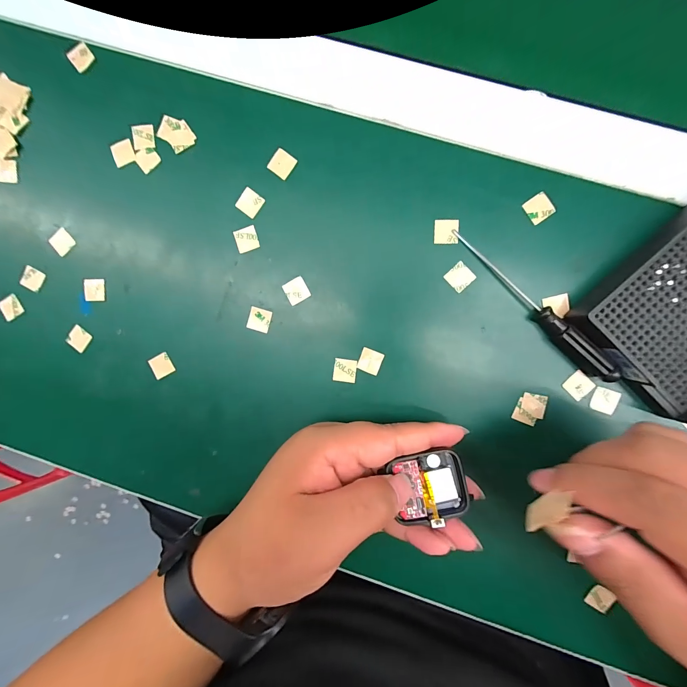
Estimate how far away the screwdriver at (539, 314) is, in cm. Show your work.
Opposite edges: (454, 235), (621, 375)
Actual size across the view ≈ 13.6 cm
Size in pixels = √((621 − 454)² + (375 − 235)²) = 218 px
Focal length ≈ 320 px
Distance = focal length × actual size / size in pixels = 320 × 13.6 / 218 = 20.0 cm
